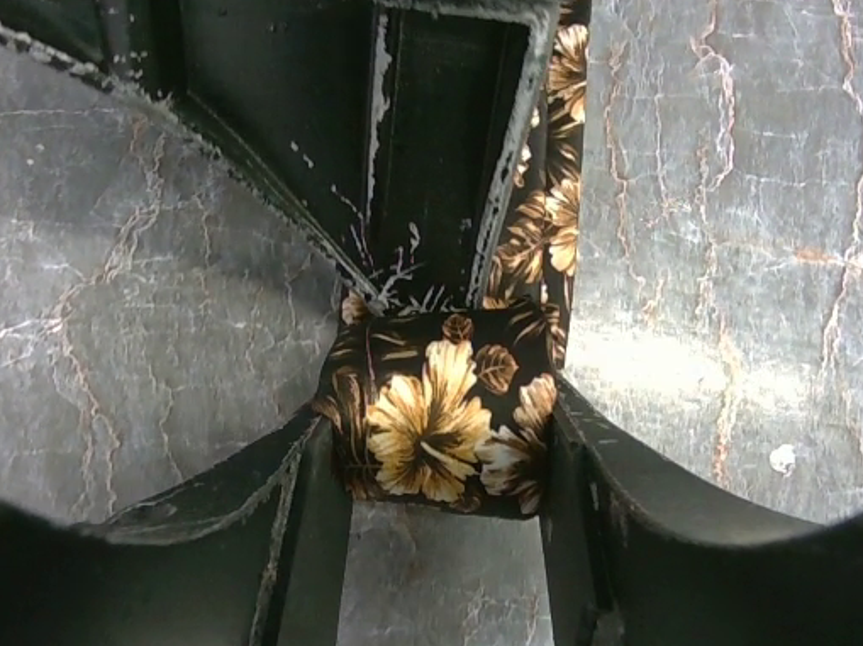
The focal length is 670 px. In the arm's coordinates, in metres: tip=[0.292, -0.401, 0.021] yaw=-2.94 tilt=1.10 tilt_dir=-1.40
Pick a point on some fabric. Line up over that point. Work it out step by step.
Fabric: at (438, 400)
Spot straight below the gripper: (446, 385)
Offset right in the image ~ -0.002 m
Offset up in the image ~ -0.006 m
Image right, in the arm's axes = (cos(yaw), sin(yaw)) = (cos(-2.94), sin(-2.94)) = (-0.980, -0.200)
Image up, in the arm's axes = (-sin(yaw), cos(yaw)) = (0.200, -0.980)
Move = offset right * image right + offset up * image up = -0.002 * (-0.980, -0.200) + (-0.006) * (0.200, -0.980) = (0.001, 0.006) m
Target = tip + move = (0.292, -0.401) + (0.001, 0.006) = (0.293, -0.395) m
Length of the move = sqrt(0.001**2 + 0.006**2) = 0.006 m
Lined up already (within 0.02 m)? 0.006 < 0.02, so yes
